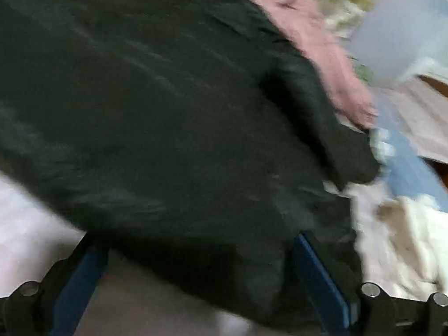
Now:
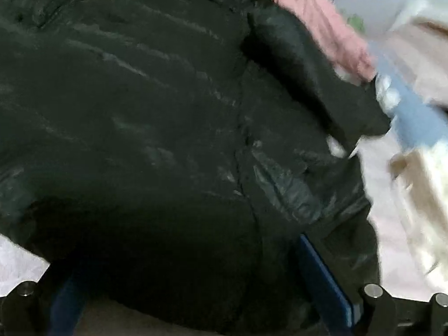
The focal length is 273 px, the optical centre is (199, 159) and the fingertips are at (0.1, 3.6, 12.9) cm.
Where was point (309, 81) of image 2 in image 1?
[317, 127]
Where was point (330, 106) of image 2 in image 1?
[332, 152]
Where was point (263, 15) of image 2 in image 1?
[287, 60]
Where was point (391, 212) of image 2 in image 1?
[372, 250]
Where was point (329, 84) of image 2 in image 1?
[335, 131]
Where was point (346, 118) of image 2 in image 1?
[344, 164]
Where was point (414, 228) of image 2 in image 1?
[390, 268]
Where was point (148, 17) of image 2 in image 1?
[188, 43]
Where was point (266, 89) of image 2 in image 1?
[281, 128]
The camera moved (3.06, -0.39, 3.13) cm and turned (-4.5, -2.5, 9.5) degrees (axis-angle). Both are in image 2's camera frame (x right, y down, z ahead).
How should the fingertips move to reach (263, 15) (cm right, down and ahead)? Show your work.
Match in image 1: (287, 60)
Lens distortion: significant, but it mostly cancels in the depth
With the camera's turn undone = (287, 60) rotated by (4.5, 2.5, -9.5) degrees = (283, 18)
Parallax in x = 283 - 263 = 20 px
Pixels from centre = 283 - 199 = 84 px
Depth = (focal length * move right - pixels from centre * move ahead) / parallax = (273 * 3.06 - 84 * 3.13) / 20 = (835.38 - 262.92) / 20 = 572.46 / 20 = 28.6 cm
Right of the camera ~ 7.5 cm
Down from the camera ~ -17.2 cm
From the fingertips = (right, down, depth) - fingertips = (7.5, -17.2, 28.6) - (0.1, 3.6, 12.9) = (7.4, -20.8, 15.7) cm
Between the fingers? no
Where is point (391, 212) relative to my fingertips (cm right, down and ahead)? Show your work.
Match in image 1: (372, 250)
Lens distortion: too large to triangulate
Depth ~ 24.7 cm
Right of the camera ~ 21.5 cm
Down from the camera ~ 6.0 cm
From the fingertips = (right, down, depth) - fingertips = (21.5, 6.0, 24.7) - (0.1, 3.6, 12.9) = (21.4, 2.4, 11.8) cm
Between the fingers? no
